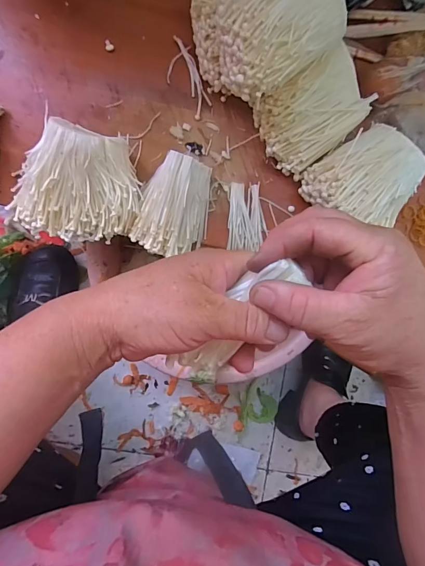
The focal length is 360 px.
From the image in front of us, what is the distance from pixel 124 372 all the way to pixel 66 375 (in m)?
0.524

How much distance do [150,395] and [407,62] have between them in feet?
2.162

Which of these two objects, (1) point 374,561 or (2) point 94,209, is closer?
(1) point 374,561

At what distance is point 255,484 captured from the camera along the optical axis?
741mm

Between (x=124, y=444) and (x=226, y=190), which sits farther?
(x=124, y=444)

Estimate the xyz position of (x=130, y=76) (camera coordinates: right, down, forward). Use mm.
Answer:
(-98, -248, 436)

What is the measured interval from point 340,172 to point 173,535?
361 millimetres

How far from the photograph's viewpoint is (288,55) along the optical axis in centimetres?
33.1

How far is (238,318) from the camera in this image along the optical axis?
0.210 m

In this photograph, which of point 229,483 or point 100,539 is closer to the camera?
point 100,539

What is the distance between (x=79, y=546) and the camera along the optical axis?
0.189m

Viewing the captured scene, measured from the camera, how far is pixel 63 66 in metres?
0.431

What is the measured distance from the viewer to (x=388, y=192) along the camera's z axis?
1.274ft

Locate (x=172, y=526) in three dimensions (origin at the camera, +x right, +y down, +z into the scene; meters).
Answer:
(-0.022, 0.137, 0.205)

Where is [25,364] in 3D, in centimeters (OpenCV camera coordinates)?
(-10.2, 4.4, 19.8)

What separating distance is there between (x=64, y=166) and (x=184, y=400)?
50.9cm

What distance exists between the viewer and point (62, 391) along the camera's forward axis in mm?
216

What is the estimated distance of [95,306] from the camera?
0.206m

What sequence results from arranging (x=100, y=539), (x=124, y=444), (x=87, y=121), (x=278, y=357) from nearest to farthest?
(x=100, y=539)
(x=87, y=121)
(x=278, y=357)
(x=124, y=444)

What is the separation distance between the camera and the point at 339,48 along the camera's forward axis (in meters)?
0.364

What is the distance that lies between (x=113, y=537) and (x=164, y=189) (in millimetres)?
309

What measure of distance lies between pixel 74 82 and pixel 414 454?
49.7cm

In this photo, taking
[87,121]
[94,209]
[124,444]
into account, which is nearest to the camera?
[94,209]
